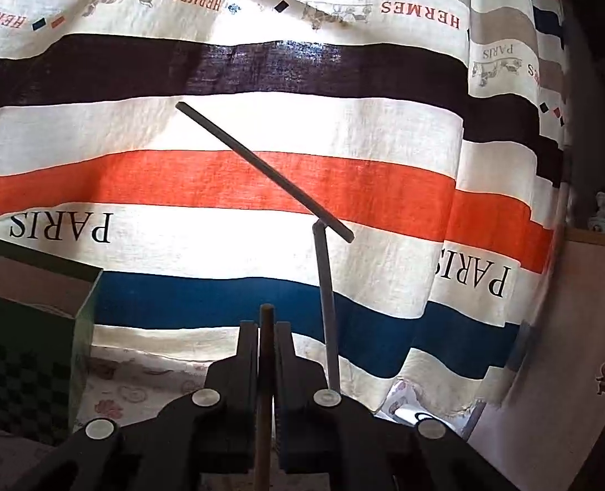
Which of point <309, 413> and point <159, 338> is the camera farther from?
point <159, 338>
From the camera, how far is point <375, 102> (mm)?
317
Find the depth of point <46, 332>. Measure in mm.
180
Determine the distance from point <375, 102> to point <444, 0>. Measure in mm.
160
